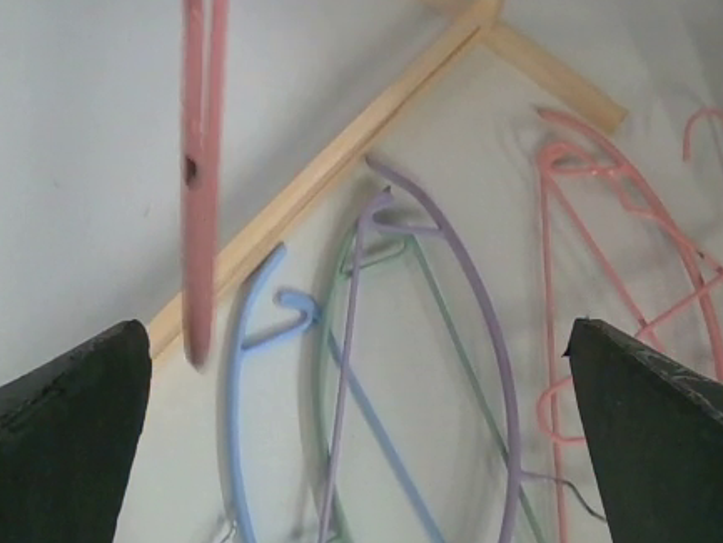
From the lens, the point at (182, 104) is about 54.6 cm away.
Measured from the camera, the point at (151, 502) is 46.0 cm away.
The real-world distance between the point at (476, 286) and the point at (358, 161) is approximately 13.0 cm.
